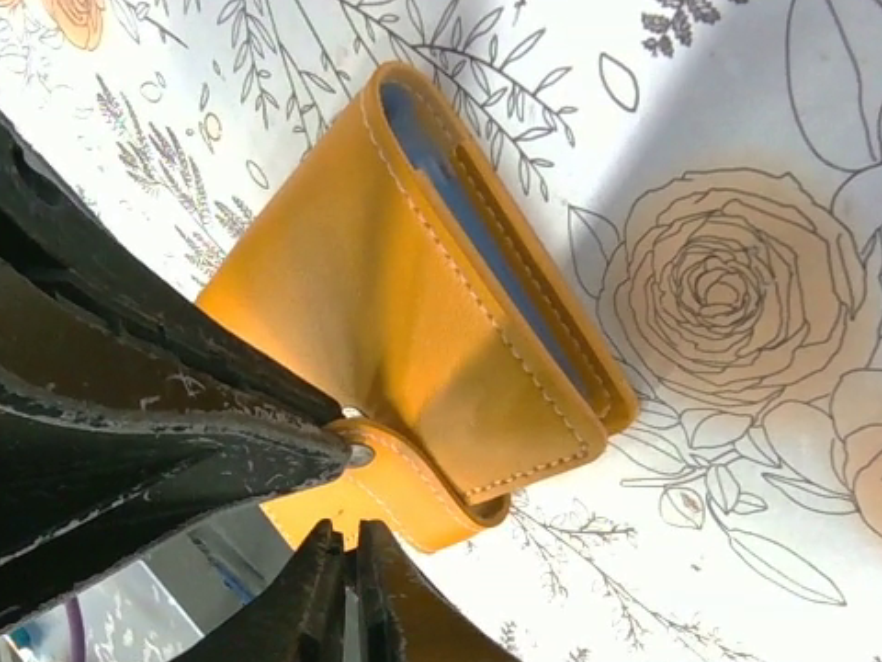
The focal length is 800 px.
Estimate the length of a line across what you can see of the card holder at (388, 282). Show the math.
Real size ≈ 7.9 cm
Edges: (280, 189), (498, 519)
Size in the image = √((498 − 280)² + (519 − 189)²) = 396 px
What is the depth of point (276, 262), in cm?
15.9
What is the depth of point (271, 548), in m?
0.265
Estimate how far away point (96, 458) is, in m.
0.123
